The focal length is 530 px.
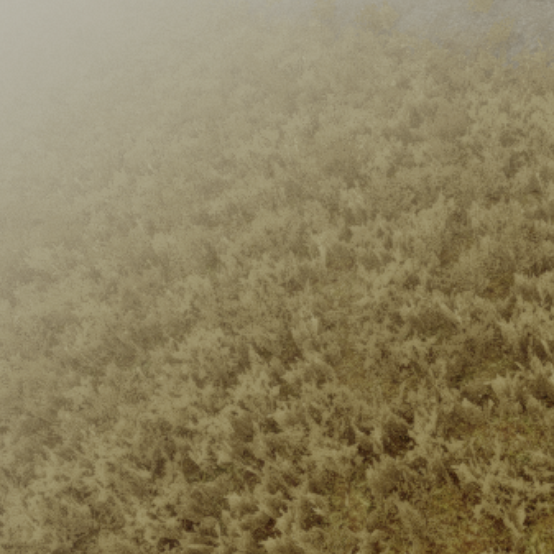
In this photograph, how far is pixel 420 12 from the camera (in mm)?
9089

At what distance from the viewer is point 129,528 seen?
404 cm

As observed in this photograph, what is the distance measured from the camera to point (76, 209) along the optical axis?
9.26 m

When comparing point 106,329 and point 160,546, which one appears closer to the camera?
point 160,546

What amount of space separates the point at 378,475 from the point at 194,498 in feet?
5.17

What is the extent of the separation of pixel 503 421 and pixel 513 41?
18.8 feet

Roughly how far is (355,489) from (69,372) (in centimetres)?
364

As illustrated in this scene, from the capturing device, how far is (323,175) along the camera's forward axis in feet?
21.6

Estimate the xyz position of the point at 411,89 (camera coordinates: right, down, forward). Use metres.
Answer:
(2.07, -2.86, 7.93)

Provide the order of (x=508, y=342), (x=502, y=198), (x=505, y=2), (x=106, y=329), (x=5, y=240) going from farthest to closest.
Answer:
(x=5, y=240) > (x=505, y=2) > (x=106, y=329) > (x=502, y=198) > (x=508, y=342)

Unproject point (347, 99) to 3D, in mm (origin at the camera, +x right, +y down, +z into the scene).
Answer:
(1148, -2829, 8351)

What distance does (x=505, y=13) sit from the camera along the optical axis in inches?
305

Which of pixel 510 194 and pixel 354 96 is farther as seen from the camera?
pixel 354 96

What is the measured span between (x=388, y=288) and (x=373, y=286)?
18 centimetres

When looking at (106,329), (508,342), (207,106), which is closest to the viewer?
(508,342)

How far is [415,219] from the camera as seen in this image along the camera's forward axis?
550 centimetres

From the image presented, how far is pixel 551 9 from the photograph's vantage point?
23.9 ft

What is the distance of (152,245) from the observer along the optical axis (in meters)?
7.31

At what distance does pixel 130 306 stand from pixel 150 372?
1.35m

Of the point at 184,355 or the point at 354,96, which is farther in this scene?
the point at 354,96

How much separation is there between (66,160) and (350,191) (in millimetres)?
7328

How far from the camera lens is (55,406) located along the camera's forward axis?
5943mm

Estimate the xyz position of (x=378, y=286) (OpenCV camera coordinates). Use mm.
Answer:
(942, 90, 4752)
